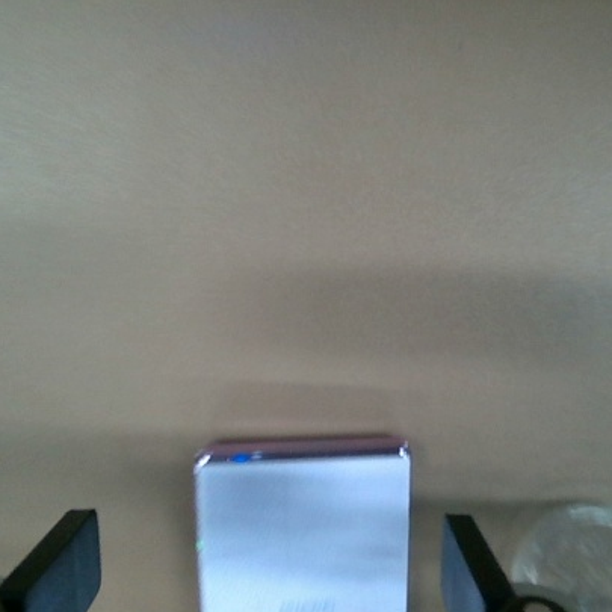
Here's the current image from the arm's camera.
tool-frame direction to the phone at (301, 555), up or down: down
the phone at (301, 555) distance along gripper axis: 47 mm
